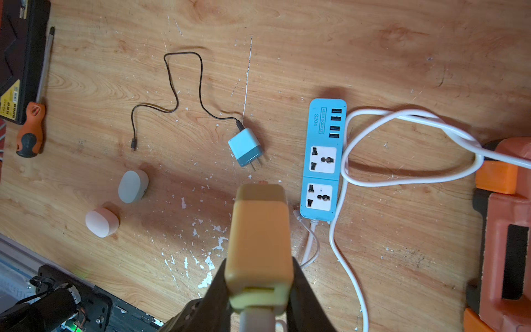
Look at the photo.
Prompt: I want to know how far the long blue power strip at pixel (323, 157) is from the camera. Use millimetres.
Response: 260 millimetres

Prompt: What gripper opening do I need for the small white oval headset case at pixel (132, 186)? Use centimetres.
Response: 4.7 centimetres

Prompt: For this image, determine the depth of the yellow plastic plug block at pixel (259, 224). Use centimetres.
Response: 8.0 centimetres

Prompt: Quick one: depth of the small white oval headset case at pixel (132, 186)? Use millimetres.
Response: 340 millimetres

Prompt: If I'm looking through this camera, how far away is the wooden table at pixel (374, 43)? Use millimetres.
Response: 268 millimetres

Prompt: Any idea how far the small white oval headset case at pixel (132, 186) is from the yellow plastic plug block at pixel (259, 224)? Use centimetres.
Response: 34.9 centimetres

